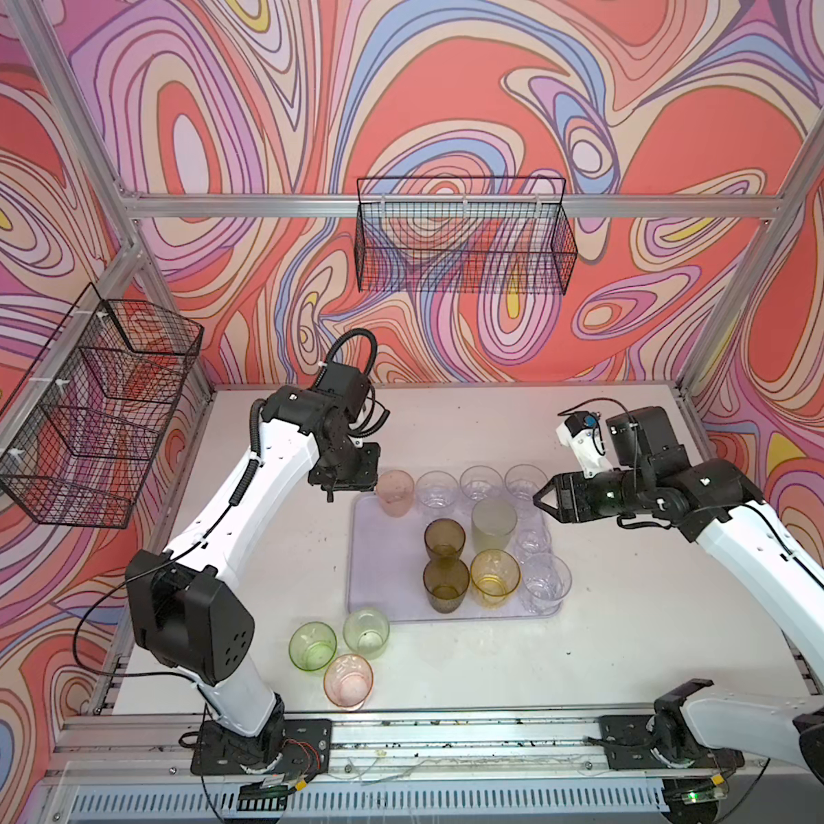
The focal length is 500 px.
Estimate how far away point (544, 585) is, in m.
0.903
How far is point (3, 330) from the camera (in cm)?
66.9
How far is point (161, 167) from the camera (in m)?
0.872
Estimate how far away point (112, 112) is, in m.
0.804
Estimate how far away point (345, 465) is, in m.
0.687
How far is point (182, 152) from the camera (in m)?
0.852
